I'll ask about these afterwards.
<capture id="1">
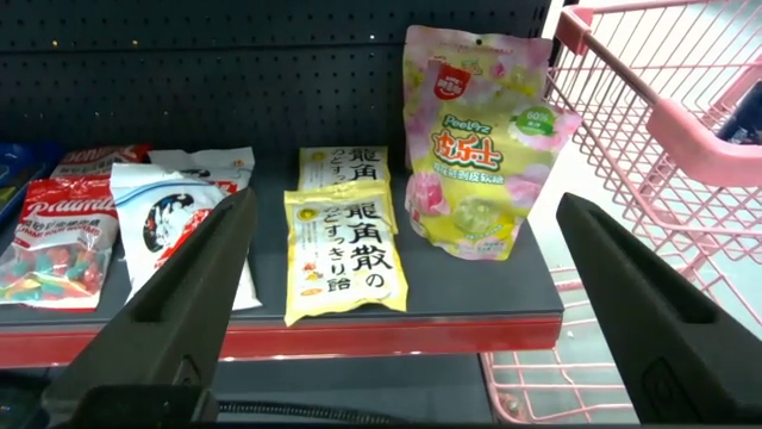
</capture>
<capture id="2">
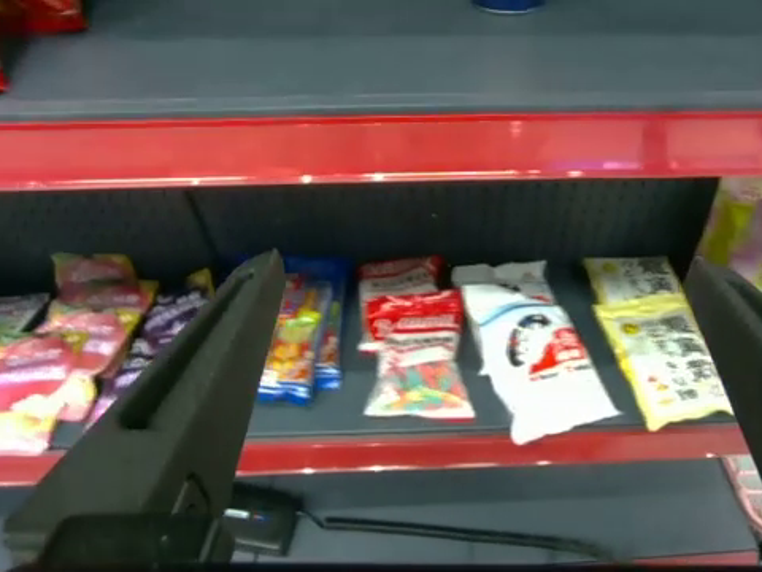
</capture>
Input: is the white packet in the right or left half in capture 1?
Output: left
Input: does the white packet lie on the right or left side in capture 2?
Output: right
